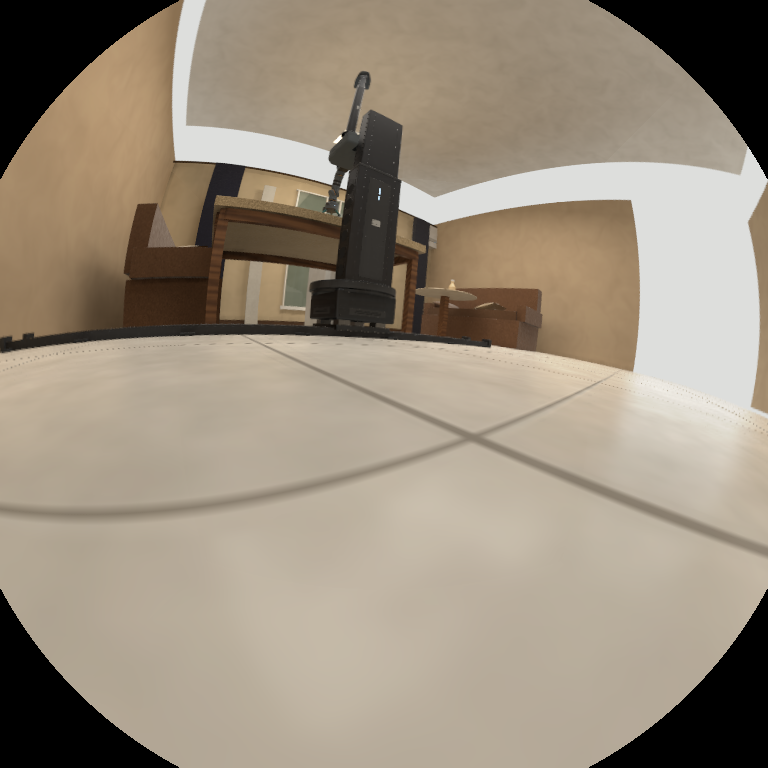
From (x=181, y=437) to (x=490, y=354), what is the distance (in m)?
0.985

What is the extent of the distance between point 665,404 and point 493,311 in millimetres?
3455

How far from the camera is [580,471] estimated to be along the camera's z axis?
87 millimetres

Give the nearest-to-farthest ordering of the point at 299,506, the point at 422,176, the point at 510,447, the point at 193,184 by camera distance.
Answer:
the point at 299,506 → the point at 510,447 → the point at 193,184 → the point at 422,176

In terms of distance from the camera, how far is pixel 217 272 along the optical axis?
3.546ft

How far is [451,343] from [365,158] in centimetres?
116.8

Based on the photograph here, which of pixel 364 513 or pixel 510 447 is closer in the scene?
pixel 364 513

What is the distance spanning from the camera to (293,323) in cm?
446.5

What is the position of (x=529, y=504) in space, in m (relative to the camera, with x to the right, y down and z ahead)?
(0.046, 0.038, 0.069)

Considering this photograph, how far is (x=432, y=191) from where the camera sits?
219.80 inches

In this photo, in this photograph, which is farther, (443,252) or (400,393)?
(443,252)

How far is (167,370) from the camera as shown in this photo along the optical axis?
0.662 feet

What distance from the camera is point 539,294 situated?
11.124 ft

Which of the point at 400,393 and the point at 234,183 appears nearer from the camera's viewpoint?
the point at 400,393

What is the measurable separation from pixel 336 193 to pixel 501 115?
3.795 m

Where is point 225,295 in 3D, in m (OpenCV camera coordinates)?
(-2.642, -1.475, 3.647)

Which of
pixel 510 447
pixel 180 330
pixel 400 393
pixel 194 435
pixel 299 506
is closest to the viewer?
pixel 299 506

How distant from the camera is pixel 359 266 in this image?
1.077m

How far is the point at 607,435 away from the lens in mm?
130

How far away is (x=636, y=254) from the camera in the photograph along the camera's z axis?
2.423 metres

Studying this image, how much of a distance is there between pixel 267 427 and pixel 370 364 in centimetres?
24.0

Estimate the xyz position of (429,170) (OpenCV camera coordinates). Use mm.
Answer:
(1050, -4928, 4583)

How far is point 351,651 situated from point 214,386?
0.191 m
